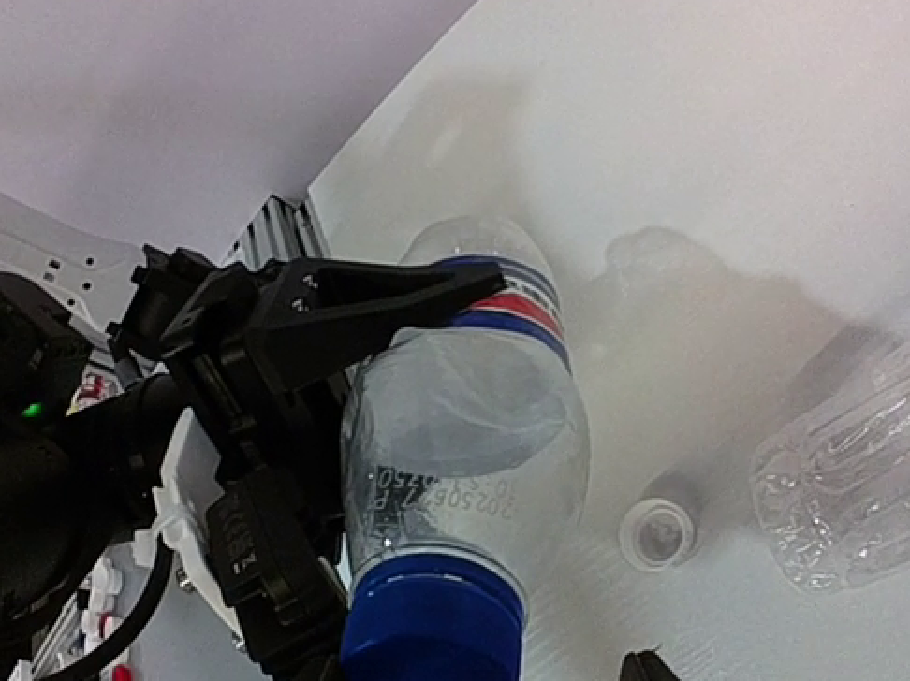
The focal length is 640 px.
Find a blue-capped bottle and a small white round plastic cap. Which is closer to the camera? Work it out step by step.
Blue-capped bottle: at (465, 427), depth ≈ 14.8 cm
Small white round plastic cap: at (656, 534), depth ≈ 27.3 cm
Compare the depths: 14.8 < 27.3
Closer to the camera: blue-capped bottle
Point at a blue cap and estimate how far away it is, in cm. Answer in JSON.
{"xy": [431, 637], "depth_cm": 9.0}
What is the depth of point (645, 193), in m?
0.346
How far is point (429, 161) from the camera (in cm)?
50.1
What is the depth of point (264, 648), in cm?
11.8
